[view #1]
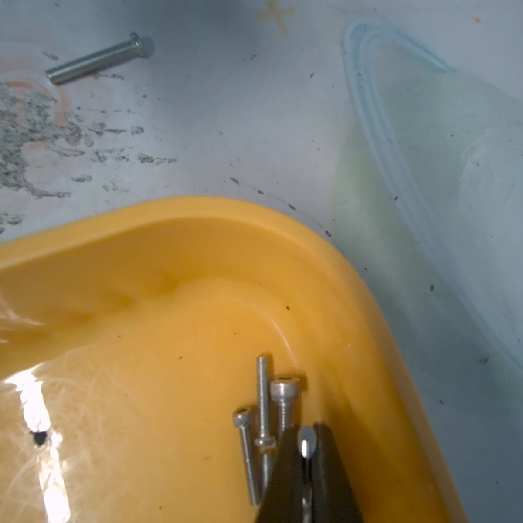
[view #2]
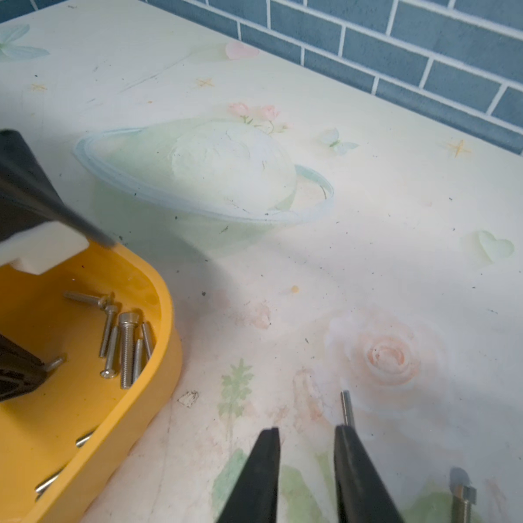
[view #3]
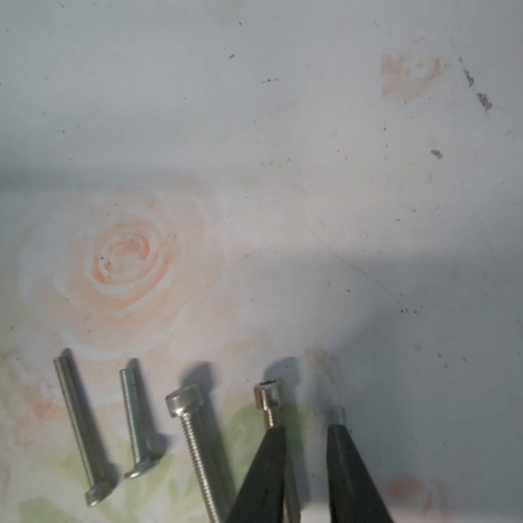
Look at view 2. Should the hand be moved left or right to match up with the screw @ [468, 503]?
right

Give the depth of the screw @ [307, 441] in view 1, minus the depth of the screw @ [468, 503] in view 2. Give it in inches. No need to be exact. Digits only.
-3

